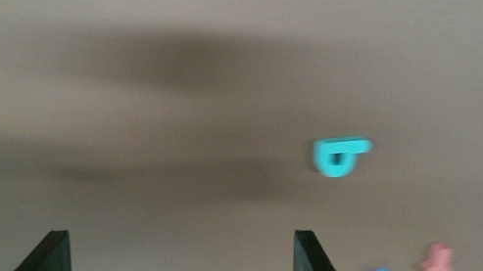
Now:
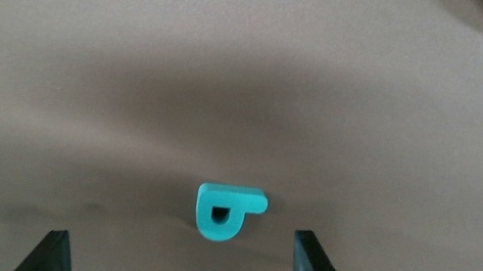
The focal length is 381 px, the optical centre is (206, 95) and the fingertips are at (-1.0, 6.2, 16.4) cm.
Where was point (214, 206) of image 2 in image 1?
[331, 153]
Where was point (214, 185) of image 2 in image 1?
[328, 139]
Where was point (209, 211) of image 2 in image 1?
[328, 158]
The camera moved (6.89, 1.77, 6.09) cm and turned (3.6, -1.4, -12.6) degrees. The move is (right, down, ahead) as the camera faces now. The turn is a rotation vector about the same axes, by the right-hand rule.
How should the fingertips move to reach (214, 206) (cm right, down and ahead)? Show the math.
In image 1: (331, 153)
Lens distortion: small
With the camera's turn undone = (331, 153) rotated by (-3.6, 1.4, 12.6) degrees = (324, 206)
Parallax in x = 324 - 214 = 110 px
Pixels from centre = 324 - 206 = 118 px
Depth = (focal length × move right - pixels from centre × move ahead) / parallax = (381 × 6.89 - 118 × 6.09) / 110 = (2625.09 - 718.62) / 110 = 1906.47 / 110 = 17.3 cm
Right of the camera = (x - centre x) × depth / focal length = (214 - 206) × 17.3 / 381 = 0.4 cm
Down from the camera = (y - centre y) × depth / focal length = (206 - 95) × 17.3 / 381 = 5.0 cm
Offset = (right, down, depth) - fingertips = (0.4, 5.0, 17.3) - (-1.0, 6.2, 16.4) = (1.4, -1.2, 0.9) cm
Between the fingers? maybe
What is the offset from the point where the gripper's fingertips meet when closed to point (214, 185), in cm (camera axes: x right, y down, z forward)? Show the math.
In image 1: (328, 139)
Lens distortion: small
With the camera's turn undone = (328, 139) rotated by (-3.6, 1.4, 12.6) degrees = (324, 191)
Parallax in x = 324 - 214 = 110 px
Pixels from centre = 324 - 206 = 118 px
Depth = (focal length × move right - pixels from centre × move ahead) / parallax = (381 × 6.89 - 118 × 6.09) / 110 = (2625.09 - 718.62) / 110 = 1906.47 / 110 = 17.3 cm
Right of the camera = (x - centre x) × depth / focal length = (214 - 206) × 17.3 / 381 = 0.4 cm
Down from the camera = (y - centre y) × depth / focal length = (185 - 95) × 17.3 / 381 = 4.1 cm
Offset = (right, down, depth) - fingertips = (0.4, 4.1, 17.3) - (-1.0, 6.2, 16.4) = (1.4, -2.1, 0.9) cm
Between the fingers? no
